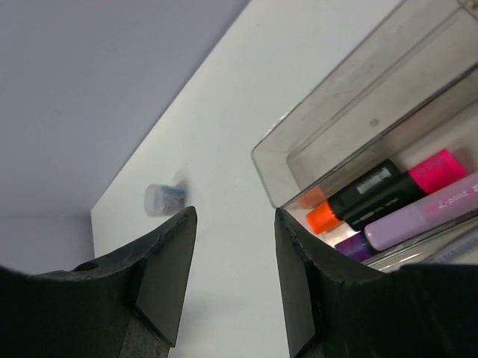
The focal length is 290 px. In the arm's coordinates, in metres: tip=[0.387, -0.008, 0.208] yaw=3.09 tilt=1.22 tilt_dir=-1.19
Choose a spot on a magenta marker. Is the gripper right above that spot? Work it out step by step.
Magenta marker: at (457, 199)
Where the gripper would land: (380, 217)
Gap right in the picture ~ 0.054 m
Gap up in the picture ~ 0.013 m
Picture right, in the arm's axes = (cos(yaw), sin(yaw)) = (cos(3.09), sin(3.09)) = (-0.999, 0.052)
Picture up, in the arm's axes = (-sin(yaw), cos(yaw)) = (-0.052, -0.999)
Move = gap right * picture right + gap up * picture up = 0.054 * (-0.999, 0.052) + 0.013 * (-0.052, -0.999) = (-0.055, -0.010) m
Target = tip + move = (0.387, -0.008) + (-0.055, -0.010) = (0.332, -0.018) m
Length of the move = sqrt((-0.055)**2 + (-0.010)**2) = 0.056 m
Lined up (within 0.02 m)? 0.056 >= 0.02, so no
